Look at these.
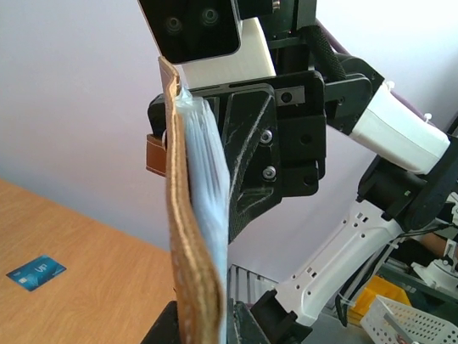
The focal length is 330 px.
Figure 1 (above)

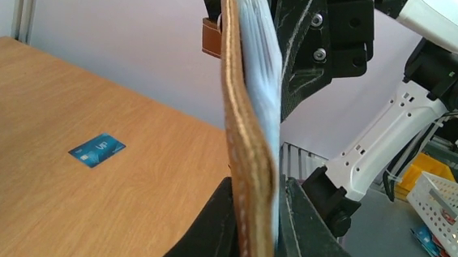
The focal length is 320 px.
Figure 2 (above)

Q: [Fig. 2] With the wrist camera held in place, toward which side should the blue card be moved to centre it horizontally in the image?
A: right
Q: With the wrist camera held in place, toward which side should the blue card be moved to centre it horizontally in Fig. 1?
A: right
